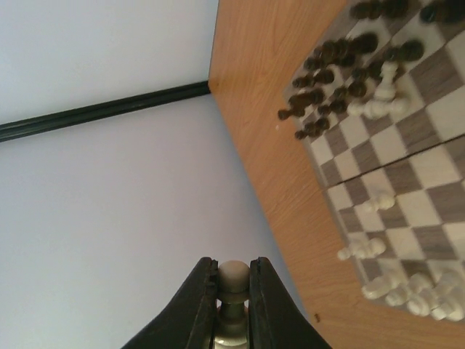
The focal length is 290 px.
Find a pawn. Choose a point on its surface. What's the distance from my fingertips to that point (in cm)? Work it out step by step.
Where the fingertips would meet: pixel (236, 270), depth ≈ 9.6 cm
Pawn: pixel (410, 51), depth ≈ 19.5 cm
Ahead = object depth - fingertip depth = 19.5 - 9.6 = 9.9 cm
Right of the fingertips ≈ 12.3 cm
Down from the fingertips ≈ -11.7 cm
Straight-line distance = sqrt(ahead^2 + right^2 + down^2) = sqrt(9.9^2 + 12.3^2 + (-11.7)^2) = 19.7 cm
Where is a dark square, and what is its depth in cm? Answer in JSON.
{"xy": [447, 198], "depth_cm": 21.1}
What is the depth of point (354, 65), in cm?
25.9
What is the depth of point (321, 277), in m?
0.48
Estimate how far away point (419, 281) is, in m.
0.25
